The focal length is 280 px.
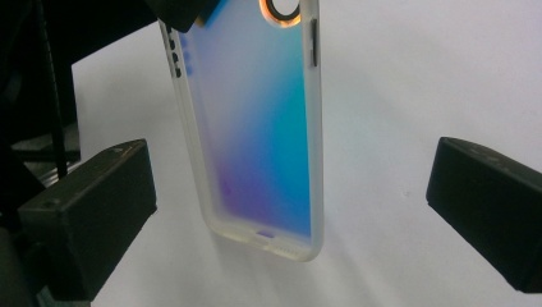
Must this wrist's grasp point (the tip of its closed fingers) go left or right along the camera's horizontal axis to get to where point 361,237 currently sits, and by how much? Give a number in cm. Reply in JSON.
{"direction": "right", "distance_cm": 5.3}

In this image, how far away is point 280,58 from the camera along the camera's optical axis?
10.8 cm

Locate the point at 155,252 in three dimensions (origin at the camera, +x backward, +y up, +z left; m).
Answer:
(-0.220, -0.079, 0.092)

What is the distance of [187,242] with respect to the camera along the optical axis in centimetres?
21.9

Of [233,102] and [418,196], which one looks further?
[418,196]

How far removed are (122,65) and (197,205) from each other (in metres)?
0.26

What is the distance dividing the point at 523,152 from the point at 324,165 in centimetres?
14.0

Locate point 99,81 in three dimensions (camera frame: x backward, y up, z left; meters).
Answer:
(-0.374, 0.098, 0.232)

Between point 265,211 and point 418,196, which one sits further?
point 418,196

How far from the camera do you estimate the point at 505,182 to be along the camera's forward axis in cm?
6.6

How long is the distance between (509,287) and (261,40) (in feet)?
0.62

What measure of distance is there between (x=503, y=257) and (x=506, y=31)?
0.29m

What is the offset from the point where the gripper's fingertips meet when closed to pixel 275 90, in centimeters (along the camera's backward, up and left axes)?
(-0.4, 3.3, 0.7)

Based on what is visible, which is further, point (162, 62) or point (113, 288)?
point (162, 62)

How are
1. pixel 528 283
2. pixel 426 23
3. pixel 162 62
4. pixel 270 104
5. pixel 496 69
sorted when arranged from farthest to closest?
pixel 162 62 > pixel 426 23 > pixel 496 69 > pixel 270 104 > pixel 528 283

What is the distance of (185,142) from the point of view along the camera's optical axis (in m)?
0.28

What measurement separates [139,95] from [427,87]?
1.025 ft

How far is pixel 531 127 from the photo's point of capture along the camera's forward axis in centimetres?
20.6

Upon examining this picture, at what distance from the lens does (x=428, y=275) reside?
168 mm

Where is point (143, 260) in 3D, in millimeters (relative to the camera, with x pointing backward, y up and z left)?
(-219, -85, 100)

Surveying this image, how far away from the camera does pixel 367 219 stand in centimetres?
19.5

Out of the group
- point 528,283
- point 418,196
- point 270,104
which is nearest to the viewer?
point 528,283

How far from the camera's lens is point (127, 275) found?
215mm

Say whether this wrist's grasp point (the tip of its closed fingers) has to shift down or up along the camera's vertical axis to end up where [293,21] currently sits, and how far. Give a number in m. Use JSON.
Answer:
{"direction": "up", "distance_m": 0.054}

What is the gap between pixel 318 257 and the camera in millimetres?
189

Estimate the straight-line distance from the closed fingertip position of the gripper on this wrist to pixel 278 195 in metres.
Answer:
0.03

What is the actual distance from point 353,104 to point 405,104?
44mm
